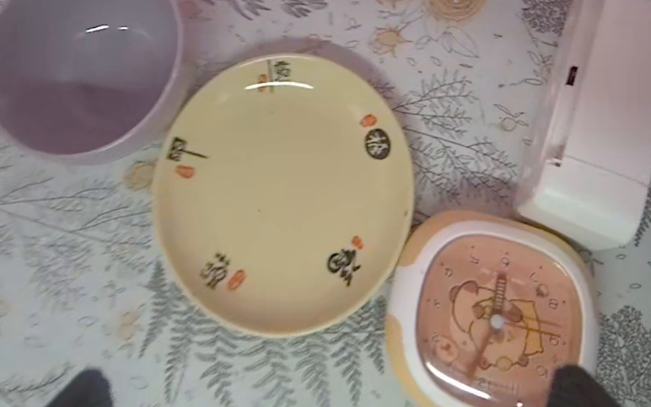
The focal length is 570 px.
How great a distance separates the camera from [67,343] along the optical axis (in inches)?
13.78

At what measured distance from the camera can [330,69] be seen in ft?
1.116

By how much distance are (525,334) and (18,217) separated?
30.2 centimetres

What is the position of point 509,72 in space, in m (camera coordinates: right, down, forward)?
(0.116, -0.078, 0.347)

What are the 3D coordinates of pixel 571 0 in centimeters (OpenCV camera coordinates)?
(16.0, -12.4, 34.9)

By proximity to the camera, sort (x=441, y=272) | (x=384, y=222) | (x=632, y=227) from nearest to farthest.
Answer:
(x=632, y=227) < (x=441, y=272) < (x=384, y=222)

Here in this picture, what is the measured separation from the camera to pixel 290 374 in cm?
33.8

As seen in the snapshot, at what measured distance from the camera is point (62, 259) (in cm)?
35.6

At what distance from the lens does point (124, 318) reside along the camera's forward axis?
1.147ft

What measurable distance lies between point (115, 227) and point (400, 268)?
0.174 metres

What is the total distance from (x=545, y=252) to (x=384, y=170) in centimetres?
9.7

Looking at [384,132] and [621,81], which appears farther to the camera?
[384,132]

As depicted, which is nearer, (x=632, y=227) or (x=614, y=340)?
(x=632, y=227)

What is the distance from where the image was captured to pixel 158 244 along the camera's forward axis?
353mm

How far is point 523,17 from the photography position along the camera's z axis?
1.148ft

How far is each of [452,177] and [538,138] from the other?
0.183ft

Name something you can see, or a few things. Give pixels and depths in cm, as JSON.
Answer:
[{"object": "clock", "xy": [495, 323], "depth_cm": 29.8}]

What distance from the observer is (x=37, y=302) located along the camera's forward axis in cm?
35.4
